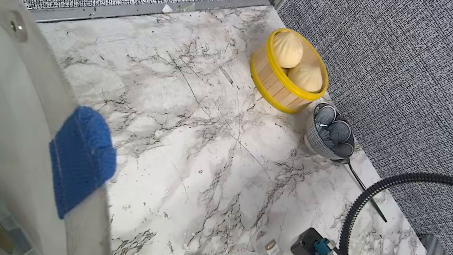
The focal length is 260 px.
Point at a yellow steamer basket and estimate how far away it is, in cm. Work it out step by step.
Position in the image: (284, 95)
Edges: (267, 39), (308, 103)
Span in pixels = sqrt((308 - 267)^2 + (103 - 39)^2) = 76 px
True span ≈ 14.3 cm
Distance from the camera = focal length * true span / span in pixels = 260 * 14.3 / 76 = 48.9 cm
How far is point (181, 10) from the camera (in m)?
0.527
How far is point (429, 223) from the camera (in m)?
0.662
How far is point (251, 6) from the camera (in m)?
0.651
